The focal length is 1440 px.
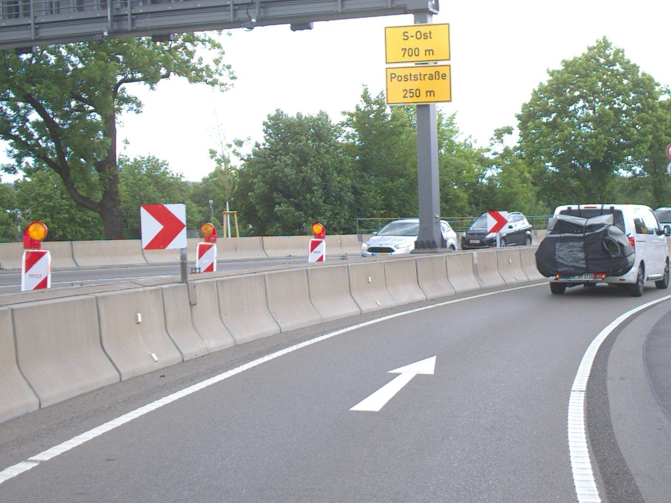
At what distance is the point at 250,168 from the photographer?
216ft

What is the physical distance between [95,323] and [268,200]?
51445mm

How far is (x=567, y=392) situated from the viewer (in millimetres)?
13479

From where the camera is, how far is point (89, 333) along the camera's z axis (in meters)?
12.8

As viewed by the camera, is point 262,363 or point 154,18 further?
point 154,18

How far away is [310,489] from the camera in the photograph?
8.40 meters

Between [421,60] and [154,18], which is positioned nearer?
[421,60]

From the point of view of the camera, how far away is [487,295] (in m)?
28.3

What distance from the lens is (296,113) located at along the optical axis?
64863 millimetres

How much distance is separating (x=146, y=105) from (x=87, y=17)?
892 inches

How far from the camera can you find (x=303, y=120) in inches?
2530

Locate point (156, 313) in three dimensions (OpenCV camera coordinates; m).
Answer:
(-1.82, 0.63, 14.75)

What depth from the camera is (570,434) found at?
10.9 metres

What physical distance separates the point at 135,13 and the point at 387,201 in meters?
33.3

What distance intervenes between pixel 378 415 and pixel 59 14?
24679 mm

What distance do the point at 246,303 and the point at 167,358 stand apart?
11.5 ft

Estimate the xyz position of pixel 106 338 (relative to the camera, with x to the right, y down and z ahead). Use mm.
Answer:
(-2105, 791, 13285)

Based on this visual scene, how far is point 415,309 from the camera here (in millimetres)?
24446

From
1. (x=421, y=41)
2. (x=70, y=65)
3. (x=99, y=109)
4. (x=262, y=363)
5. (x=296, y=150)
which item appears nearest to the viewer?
(x=262, y=363)

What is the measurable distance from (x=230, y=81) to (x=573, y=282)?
25838mm

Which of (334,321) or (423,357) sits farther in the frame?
(334,321)

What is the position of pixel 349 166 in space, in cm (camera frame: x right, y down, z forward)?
(63, -374, 6384)

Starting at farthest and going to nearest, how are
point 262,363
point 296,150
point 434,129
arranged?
point 434,129 → point 296,150 → point 262,363
